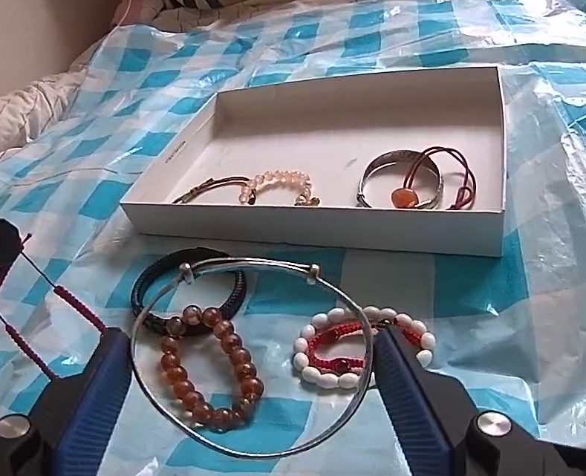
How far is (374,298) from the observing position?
0.257 metres

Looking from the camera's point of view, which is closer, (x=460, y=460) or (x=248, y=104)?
(x=460, y=460)

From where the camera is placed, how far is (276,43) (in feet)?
2.295

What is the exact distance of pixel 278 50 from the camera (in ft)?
2.222

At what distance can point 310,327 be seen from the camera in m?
0.249

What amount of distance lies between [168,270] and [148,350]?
0.235 ft

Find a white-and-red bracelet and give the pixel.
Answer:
(343, 346)

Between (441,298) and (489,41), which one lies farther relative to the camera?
(489,41)

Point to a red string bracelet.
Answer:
[41,313]

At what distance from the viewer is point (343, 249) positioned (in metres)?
0.292

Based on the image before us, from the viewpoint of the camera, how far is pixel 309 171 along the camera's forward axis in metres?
0.367

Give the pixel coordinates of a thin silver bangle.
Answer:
(250, 357)

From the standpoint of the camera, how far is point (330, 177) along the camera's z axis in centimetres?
35.4

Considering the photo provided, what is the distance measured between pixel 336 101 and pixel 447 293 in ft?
0.779

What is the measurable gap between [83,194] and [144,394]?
0.276m

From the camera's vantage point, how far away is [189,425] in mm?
217

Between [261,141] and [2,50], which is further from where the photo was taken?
[2,50]

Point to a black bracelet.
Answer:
(186,287)

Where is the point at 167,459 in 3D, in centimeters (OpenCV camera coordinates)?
(-5.7, 10.5, 19.3)

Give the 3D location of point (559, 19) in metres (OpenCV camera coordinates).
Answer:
(0.364, -0.284, 0.484)

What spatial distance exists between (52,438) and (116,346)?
3.7 centimetres
